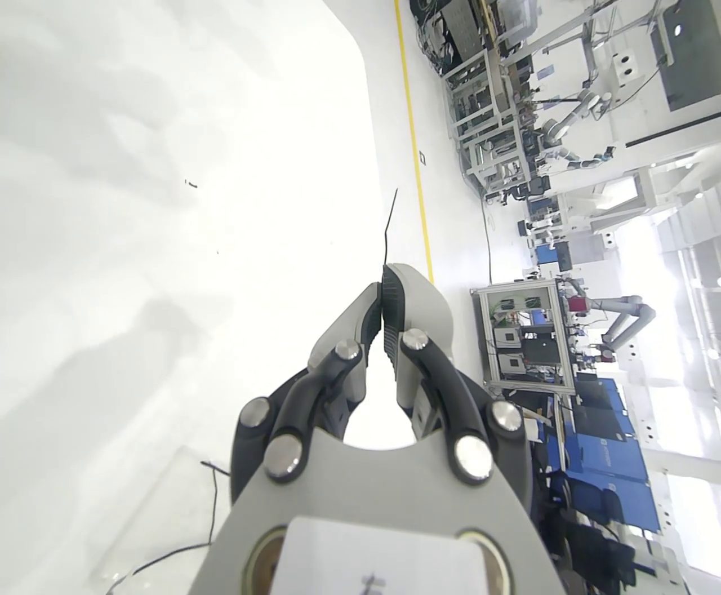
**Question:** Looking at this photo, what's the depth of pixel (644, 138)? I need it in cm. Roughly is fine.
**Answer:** It's roughly 409cm from the lens.

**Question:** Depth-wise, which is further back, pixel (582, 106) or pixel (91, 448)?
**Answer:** Looks like pixel (582, 106).

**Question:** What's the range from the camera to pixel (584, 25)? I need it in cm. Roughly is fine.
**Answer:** 323cm, roughly.

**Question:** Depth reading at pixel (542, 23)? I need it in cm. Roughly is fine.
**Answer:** It's 351cm away.

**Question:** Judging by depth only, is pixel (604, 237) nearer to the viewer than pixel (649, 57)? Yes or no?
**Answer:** No

